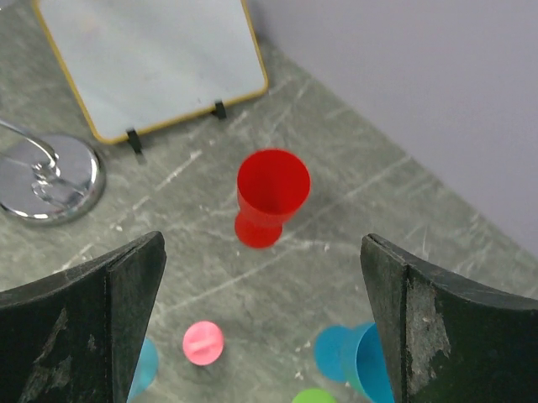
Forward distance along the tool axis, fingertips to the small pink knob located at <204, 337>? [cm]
2.0 cm

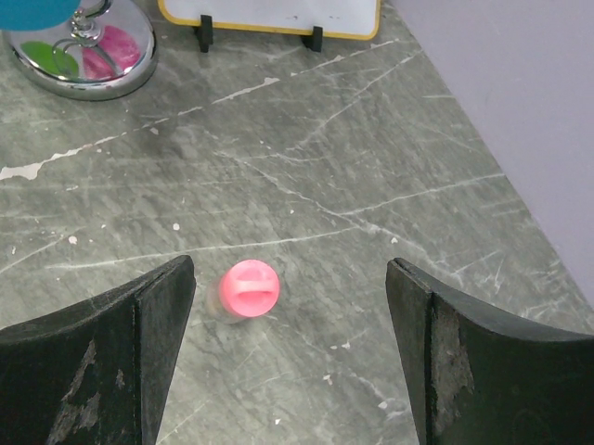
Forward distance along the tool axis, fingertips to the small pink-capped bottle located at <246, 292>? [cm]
4.2 cm

